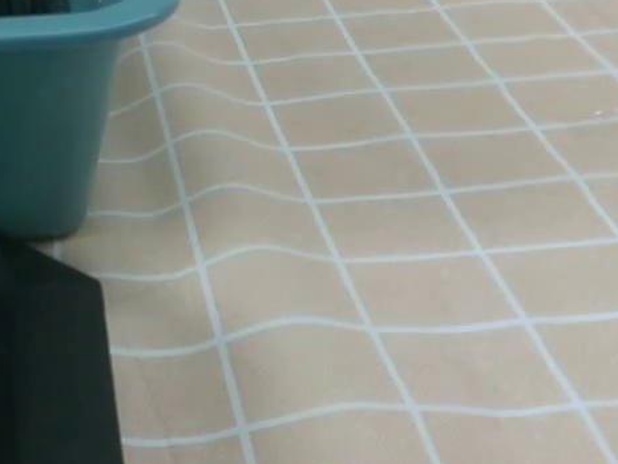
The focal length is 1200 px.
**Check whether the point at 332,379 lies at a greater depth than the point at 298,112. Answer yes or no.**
No.

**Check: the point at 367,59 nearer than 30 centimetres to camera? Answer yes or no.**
No.

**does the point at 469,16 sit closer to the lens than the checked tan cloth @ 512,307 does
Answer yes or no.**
No.

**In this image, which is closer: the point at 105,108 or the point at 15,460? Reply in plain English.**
The closer one is the point at 15,460.

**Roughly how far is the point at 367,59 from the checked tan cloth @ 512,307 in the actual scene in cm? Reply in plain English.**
It comes to 17.4 centimetres.

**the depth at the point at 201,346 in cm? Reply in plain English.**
Its depth is about 36.5 centimetres.

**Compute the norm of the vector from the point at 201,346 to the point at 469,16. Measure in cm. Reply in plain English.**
Somewhere around 26.2 centimetres.

